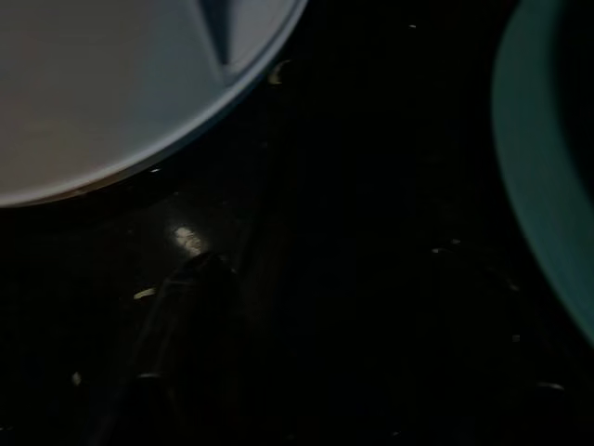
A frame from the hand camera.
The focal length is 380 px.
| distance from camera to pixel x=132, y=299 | 10.5 cm |
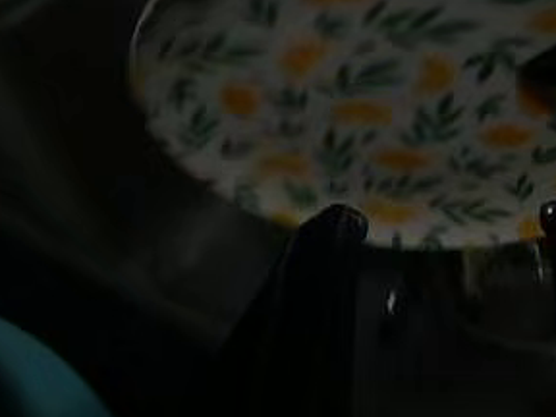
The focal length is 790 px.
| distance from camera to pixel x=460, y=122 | 26.6 cm |
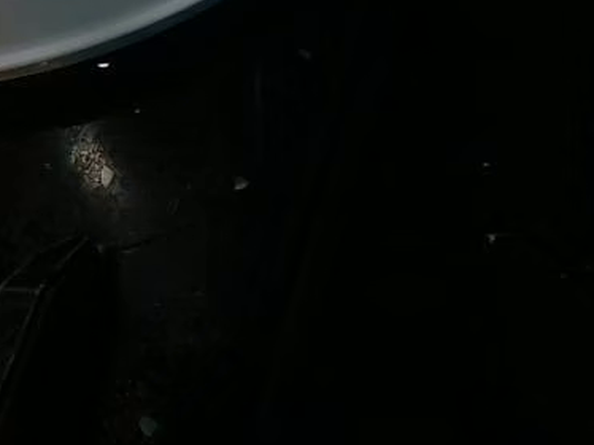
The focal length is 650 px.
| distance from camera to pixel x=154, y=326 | 10.1 cm |
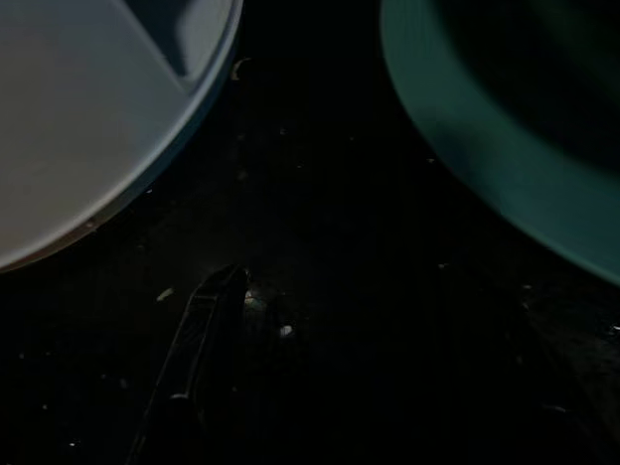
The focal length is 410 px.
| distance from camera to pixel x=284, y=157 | 13.4 cm |
